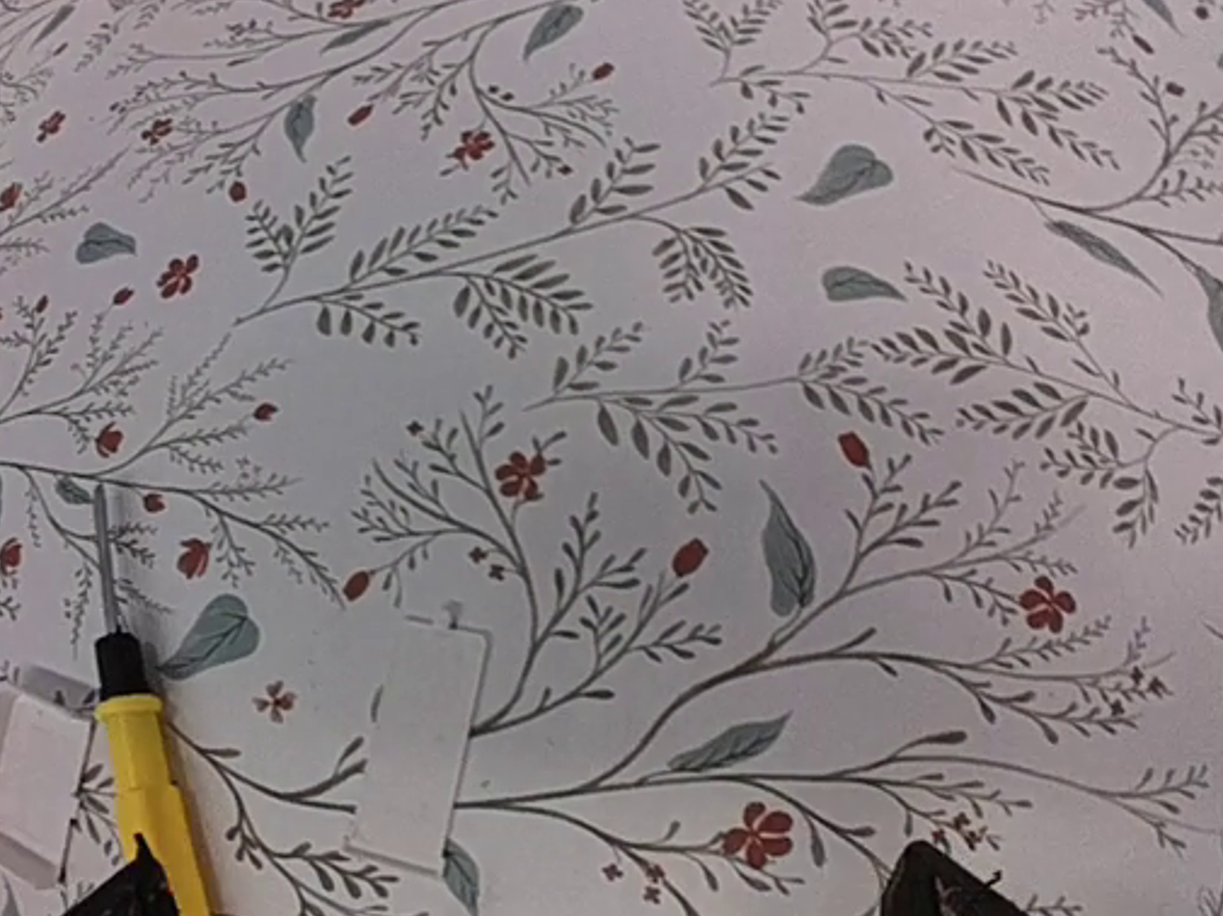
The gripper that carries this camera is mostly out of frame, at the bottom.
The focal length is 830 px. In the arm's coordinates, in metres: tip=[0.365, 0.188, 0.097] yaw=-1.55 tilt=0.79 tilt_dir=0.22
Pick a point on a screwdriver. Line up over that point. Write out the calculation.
Screwdriver: at (153, 810)
Spot straight below the gripper: (606, 837)
Gap right in the image: about -0.114 m
Gap up in the image: about 0.002 m
Image right, in the arm's axes = (cos(yaw), sin(yaw)) = (cos(-1.55), sin(-1.55)) = (0.021, -1.000)
Image up, in the arm's axes = (-sin(yaw), cos(yaw)) = (1.000, 0.021)
Move = gap right * image right + gap up * image up = -0.114 * (0.021, -1.000) + 0.002 * (1.000, 0.021) = (0.000, 0.114) m
Goal = tip + move = (0.365, 0.188) + (0.000, 0.114) = (0.365, 0.302) m
Distance to move = sqrt(0.000^2 + 0.114^2) = 0.114 m
Lined up before the move (within 0.02 m)? 0.114 >= 0.02, so no
